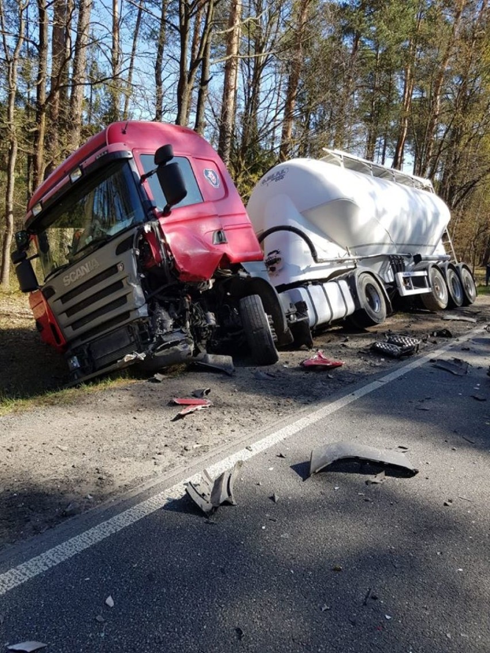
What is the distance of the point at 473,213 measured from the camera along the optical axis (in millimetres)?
38062

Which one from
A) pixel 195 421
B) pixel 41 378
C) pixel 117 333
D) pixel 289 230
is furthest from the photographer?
pixel 289 230

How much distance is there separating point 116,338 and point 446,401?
3.66 m

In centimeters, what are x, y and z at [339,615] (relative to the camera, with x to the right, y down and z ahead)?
(39, 119, 202)

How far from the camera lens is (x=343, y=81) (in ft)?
54.3

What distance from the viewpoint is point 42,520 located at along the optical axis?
278 centimetres

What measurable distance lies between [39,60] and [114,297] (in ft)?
28.5

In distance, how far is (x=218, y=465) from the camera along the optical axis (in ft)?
11.3

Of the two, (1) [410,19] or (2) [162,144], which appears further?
(1) [410,19]

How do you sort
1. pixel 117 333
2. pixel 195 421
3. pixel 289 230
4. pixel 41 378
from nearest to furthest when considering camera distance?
pixel 195 421 → pixel 117 333 → pixel 41 378 → pixel 289 230

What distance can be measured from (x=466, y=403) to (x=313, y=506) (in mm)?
2811

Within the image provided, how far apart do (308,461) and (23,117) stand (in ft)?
38.2

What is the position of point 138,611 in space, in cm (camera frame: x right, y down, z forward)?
(-44, 118, 203)

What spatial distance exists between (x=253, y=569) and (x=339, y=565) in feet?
1.35

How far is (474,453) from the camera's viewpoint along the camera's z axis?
147 inches

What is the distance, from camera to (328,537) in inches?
102

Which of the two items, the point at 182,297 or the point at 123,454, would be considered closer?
the point at 123,454

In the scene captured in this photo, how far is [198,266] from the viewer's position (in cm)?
574

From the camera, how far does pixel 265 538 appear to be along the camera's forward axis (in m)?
2.58

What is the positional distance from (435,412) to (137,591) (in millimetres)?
3395

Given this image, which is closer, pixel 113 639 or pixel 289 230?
pixel 113 639

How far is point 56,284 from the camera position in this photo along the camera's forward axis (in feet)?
20.0

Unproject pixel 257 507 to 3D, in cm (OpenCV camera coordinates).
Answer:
(8, 107, 290)
